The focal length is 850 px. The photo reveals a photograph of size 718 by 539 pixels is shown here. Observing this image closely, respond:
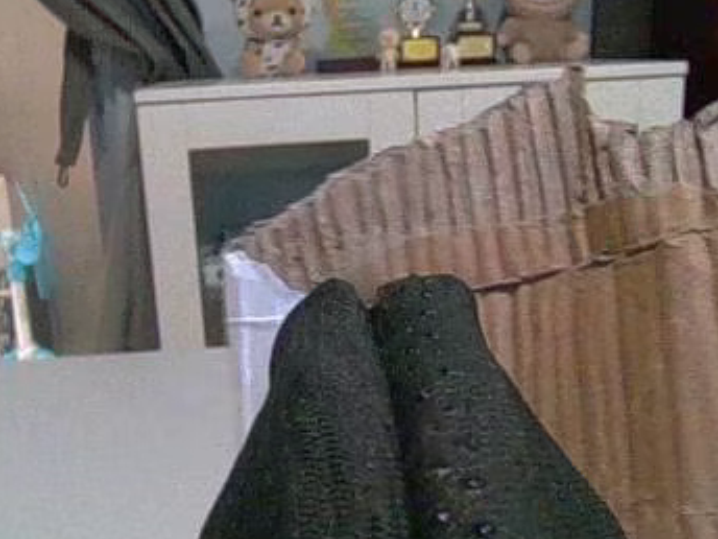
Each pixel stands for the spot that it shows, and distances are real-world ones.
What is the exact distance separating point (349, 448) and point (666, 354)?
6.3 cm

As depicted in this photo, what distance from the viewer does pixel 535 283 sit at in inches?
4.84

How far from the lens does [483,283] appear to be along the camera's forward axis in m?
0.124

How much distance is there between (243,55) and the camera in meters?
1.221

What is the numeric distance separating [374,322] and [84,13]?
1217mm

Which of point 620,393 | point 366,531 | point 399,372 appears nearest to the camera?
point 366,531

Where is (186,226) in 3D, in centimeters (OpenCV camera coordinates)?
(-21.4, -5.3, 104.0)

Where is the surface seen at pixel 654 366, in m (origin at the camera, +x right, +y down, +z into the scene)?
(0.039, 0.013, 0.114)

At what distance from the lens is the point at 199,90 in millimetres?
1008

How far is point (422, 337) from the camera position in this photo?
0.096 metres

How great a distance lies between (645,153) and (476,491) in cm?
7.3

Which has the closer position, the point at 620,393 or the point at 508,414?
the point at 508,414

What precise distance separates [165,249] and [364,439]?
1.004m

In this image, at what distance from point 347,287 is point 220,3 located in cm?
120.1

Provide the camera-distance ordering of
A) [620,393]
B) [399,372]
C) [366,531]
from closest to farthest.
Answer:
[366,531] < [399,372] < [620,393]

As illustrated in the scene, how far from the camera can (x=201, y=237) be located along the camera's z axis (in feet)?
3.472

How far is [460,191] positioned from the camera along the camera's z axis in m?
0.128

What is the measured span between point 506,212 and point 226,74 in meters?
1.193

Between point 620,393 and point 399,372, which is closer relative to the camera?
point 399,372

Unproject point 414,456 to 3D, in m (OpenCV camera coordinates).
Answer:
(0.004, 0.015, 0.067)

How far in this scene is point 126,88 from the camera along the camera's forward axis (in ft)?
4.204

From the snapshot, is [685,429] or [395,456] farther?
[685,429]

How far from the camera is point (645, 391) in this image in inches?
4.50
